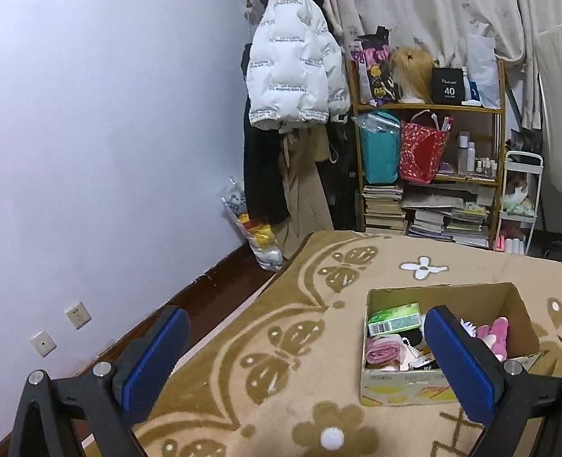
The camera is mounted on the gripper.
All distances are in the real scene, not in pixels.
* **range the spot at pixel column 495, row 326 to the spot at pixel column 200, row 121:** 131.4 centimeters.
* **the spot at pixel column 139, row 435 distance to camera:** 31.9 centimeters.
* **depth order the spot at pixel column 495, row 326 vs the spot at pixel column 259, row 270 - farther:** The spot at pixel column 259, row 270.
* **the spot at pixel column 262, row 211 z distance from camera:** 130.8 centimeters.
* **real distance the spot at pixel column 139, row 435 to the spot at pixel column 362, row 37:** 147.9 centimeters.
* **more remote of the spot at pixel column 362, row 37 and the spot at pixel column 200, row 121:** The spot at pixel column 200, row 121.
